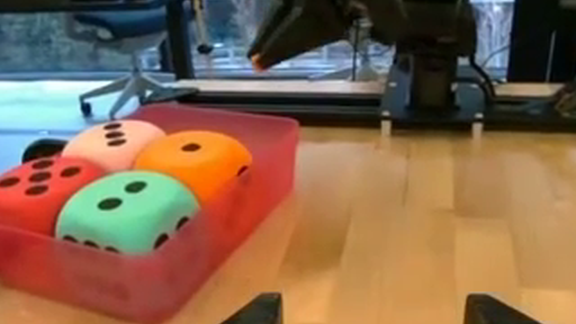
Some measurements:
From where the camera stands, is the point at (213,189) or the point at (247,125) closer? The point at (213,189).
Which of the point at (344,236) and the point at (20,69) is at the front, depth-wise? The point at (344,236).
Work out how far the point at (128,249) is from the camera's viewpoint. About 39.1 centimeters.
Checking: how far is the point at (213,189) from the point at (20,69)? About 341.2 centimeters.
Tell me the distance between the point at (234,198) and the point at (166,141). About 8.1 centimeters.
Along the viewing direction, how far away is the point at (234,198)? About 47.9 centimeters.
